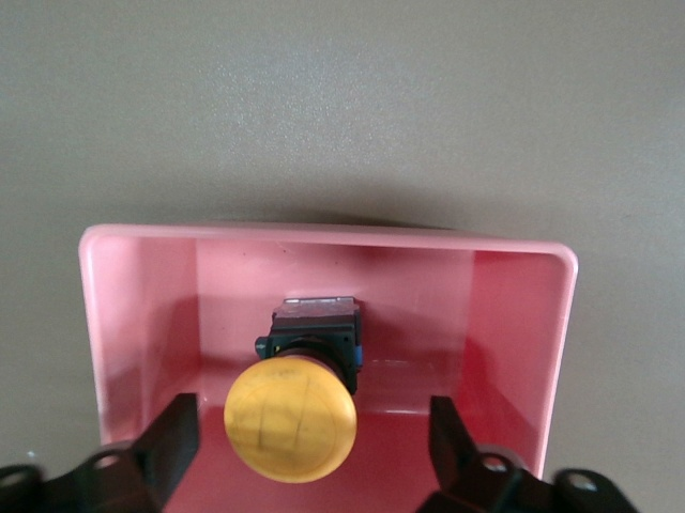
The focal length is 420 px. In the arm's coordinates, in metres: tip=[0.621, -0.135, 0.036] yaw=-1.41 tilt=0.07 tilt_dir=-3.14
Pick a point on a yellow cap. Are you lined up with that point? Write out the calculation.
Yellow cap: pixel (290, 433)
Spot straight below the gripper: (317, 408)
Error right in the picture ≈ -0.004 m
Error up in the picture ≈ 0.020 m, after correcting for the viewing angle (in raw pixels, the point is below the landing spot)
Picture right, in the arm's axes = (cos(yaw), sin(yaw)) = (cos(-1.41), sin(-1.41)) = (0.160, -0.987)
Picture up, in the arm's axes = (-sin(yaw), cos(yaw)) = (0.987, 0.160)
Move = error right × picture right + error up × picture up = -0.004 × (0.160, -0.987) + 0.020 × (0.987, 0.160) = (0.019, 0.007) m
New position = tip + move = (0.621, -0.135) + (0.019, 0.007) = (0.640, -0.128) m
Length of the move = √(0.019² + 0.007²) = 0.02025 m
Lined up (within 0.02 m)? 0.02025 ≥ 0.02, so no
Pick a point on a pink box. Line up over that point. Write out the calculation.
Pink box: pixel (140, 322)
Spot straight below the gripper: (317, 408)
Error right in the picture ≈ -0.060 m
Error up in the picture ≈ 0.041 m
Picture right, in the arm's axes = (cos(yaw), sin(yaw)) = (cos(-1.41), sin(-1.41)) = (0.160, -0.987)
Picture up, in the arm's axes = (-sin(yaw), cos(yaw)) = (0.987, 0.160)
Move = error right × picture right + error up × picture up = -0.060 × (0.160, -0.987) + 0.041 × (0.987, 0.160) = (0.031, 0.066) m
New position = tip + move = (0.621, -0.135) + (0.031, 0.066) = (0.652, -0.069) m
Length of the move = √(0.031² + 0.066²) = 0.073 m
Already lined up (within 0.02 m)? 0.073 ≥ 0.02, so no
